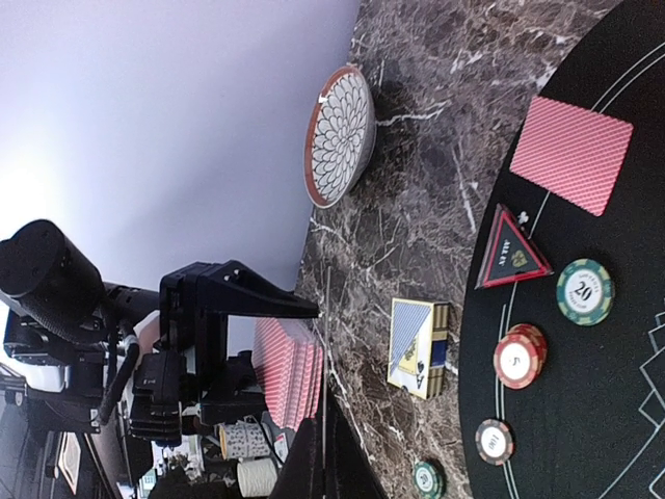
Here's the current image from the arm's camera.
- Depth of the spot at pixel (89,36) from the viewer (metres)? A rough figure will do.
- 0.42 metres.
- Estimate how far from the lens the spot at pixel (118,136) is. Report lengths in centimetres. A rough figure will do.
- 51 centimetres.
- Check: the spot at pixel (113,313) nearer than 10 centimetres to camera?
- No.
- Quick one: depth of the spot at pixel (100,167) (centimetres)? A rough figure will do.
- 52 centimetres.
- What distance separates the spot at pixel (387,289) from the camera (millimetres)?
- 407 millimetres.
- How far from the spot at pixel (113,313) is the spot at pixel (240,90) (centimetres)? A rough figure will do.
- 45 centimetres.
